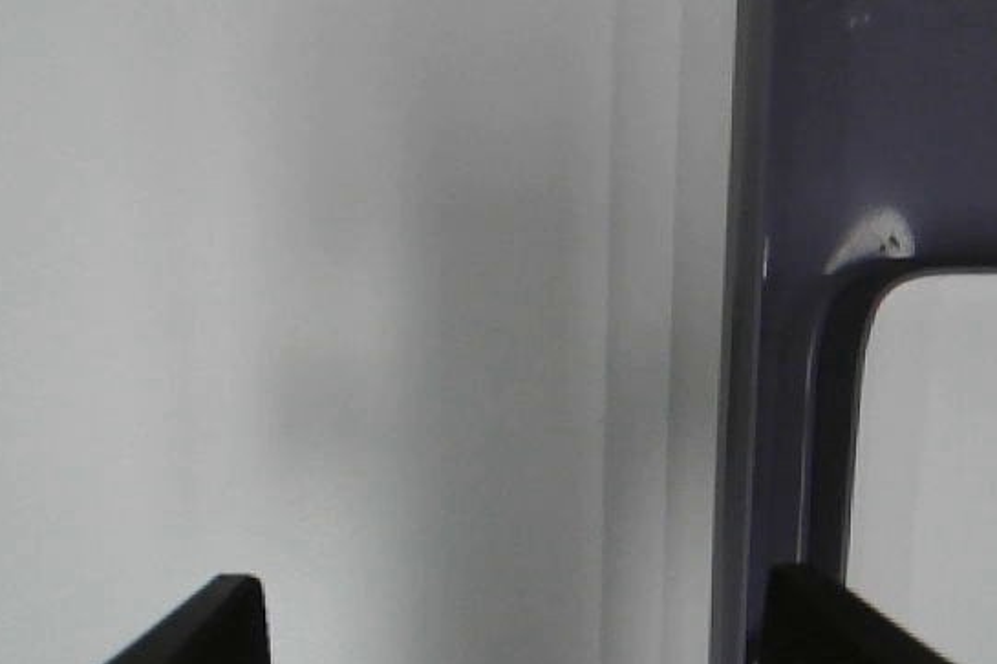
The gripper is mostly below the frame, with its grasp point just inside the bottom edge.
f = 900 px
The gripper must shift which way to line up with the dustpan located at [789, 366], left or right? Use a full sentence.
To grasp the dustpan located at [789, 366], the jaws have to slide right.
Along the approach axis only, how far from the fingertips to the dustpan located at [789, 366] in inches? Use a full sentence.
Along the tool axis, the dustpan located at [789, 366] sits beyond the tool tip by 5.6 in.
